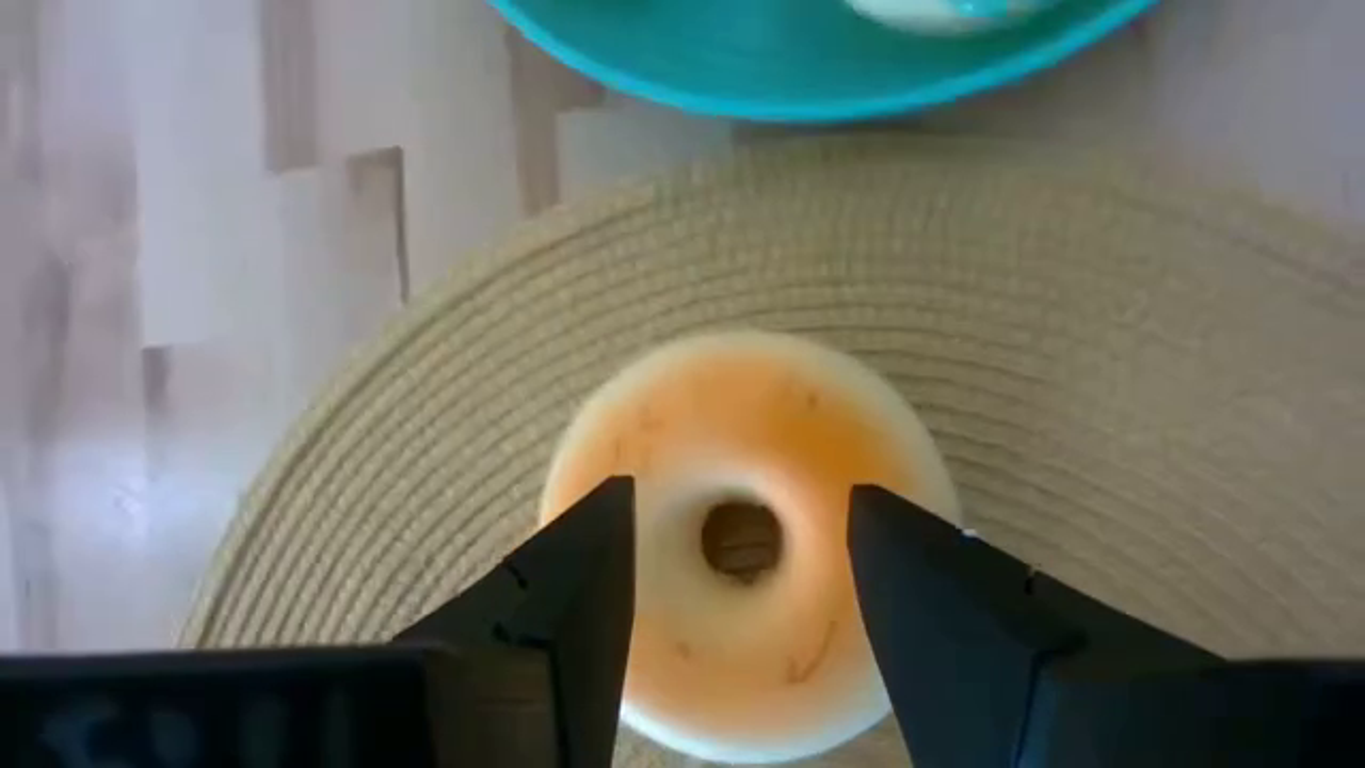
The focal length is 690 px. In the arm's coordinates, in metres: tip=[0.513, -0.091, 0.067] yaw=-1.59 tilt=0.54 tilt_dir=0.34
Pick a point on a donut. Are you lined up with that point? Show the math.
Donut: pixel (747, 423)
Where the gripper would land: (764, 510)
Gap right in the image ≈ -0.002 m
Gap up in the image ≈ 0.016 m
Image right, in the arm's axes = (cos(yaw), sin(yaw)) = (cos(-1.59), sin(-1.59)) = (-0.019, -1.000)
Image up, in the arm's axes = (-sin(yaw), cos(yaw)) = (1.000, -0.019)
Move = gap right × image right + gap up × image up = -0.002 × (-0.019, -1.000) + 0.016 × (1.000, -0.019) = (0.016, 0.002) m
Target = tip + move = (0.513, -0.091) + (0.016, 0.002) = (0.529, -0.089) m
Distance to move = √(0.016² + 0.002²) = 0.016 m
Lined up (within 0.02 m)? 0.016 < 0.02, so yes
